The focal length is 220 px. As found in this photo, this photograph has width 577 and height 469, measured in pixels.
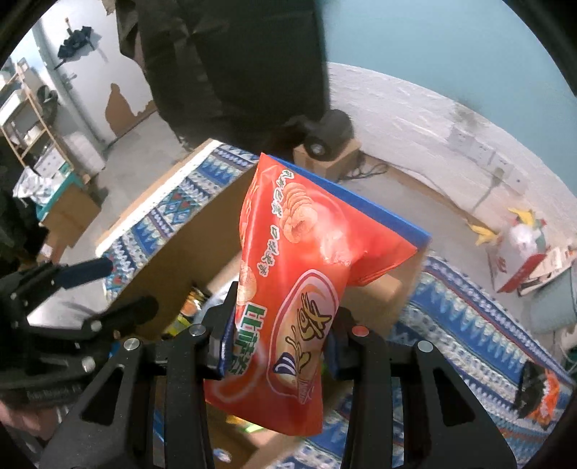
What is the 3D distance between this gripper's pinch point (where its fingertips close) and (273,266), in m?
0.05

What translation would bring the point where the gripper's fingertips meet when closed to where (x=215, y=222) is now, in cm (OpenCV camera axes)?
(-8.2, -5.1, 14.2)

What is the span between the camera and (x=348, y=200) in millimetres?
225

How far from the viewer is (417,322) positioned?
8.55 inches

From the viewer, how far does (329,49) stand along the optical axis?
59.9 cm

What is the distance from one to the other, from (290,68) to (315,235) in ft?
2.37

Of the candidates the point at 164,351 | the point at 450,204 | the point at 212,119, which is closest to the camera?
the point at 164,351

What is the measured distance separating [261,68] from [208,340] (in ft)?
2.22

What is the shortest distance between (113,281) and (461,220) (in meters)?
1.10

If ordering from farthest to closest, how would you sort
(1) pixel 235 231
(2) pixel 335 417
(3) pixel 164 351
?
(1) pixel 235 231
(2) pixel 335 417
(3) pixel 164 351

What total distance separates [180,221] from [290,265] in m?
0.37

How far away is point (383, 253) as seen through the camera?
0.296ft

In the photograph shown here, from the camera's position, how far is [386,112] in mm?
657

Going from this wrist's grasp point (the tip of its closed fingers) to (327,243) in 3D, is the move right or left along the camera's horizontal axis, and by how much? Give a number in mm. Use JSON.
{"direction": "right", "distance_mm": 18}

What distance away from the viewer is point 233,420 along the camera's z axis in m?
0.18

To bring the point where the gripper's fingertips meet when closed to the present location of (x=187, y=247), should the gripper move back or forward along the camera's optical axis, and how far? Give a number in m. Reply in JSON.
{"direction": "forward", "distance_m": 0.124}

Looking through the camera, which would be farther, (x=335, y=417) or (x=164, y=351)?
(x=335, y=417)

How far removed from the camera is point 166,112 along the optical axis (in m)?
0.63

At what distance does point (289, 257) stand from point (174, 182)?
45.6cm

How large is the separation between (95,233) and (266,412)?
145.1 centimetres

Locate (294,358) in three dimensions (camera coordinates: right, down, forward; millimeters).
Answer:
(6, 52, 82)

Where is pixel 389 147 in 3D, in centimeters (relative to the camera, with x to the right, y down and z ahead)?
(44.0, -34.6, 76.6)

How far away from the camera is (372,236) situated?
9.0 cm

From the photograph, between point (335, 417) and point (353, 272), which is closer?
point (353, 272)

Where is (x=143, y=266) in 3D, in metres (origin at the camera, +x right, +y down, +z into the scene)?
(-0.151, 0.037, 0.213)

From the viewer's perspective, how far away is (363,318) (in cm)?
25.0

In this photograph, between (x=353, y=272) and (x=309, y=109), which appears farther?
(x=309, y=109)
